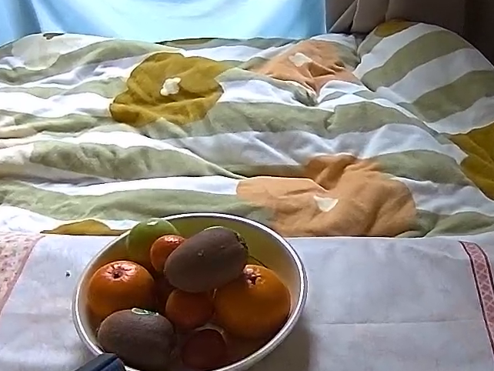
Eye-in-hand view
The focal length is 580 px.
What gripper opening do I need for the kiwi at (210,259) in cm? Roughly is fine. 5 centimetres
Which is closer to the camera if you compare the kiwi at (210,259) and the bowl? the kiwi
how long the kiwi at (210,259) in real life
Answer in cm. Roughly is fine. 7 centimetres
